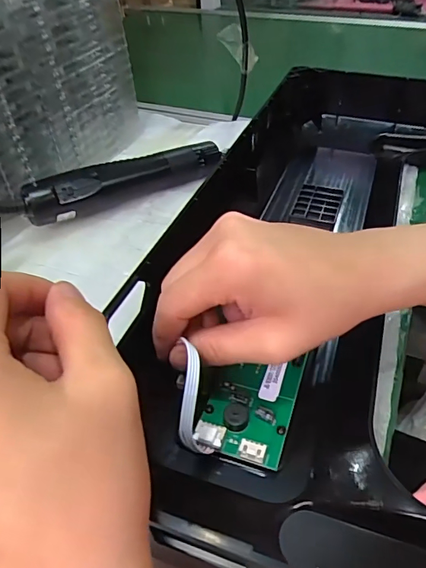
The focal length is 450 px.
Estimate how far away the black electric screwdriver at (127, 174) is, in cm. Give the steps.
Edge pixels: (23, 209), (217, 147)
Actual span across the view ≈ 19.1 cm
Span in the image = sqrt((217 - 23)^2 + (209 - 147)^2) = 204 px
Distance = focal length * actual span / span in the image = 450 * 19.1 / 204 = 42.1 cm
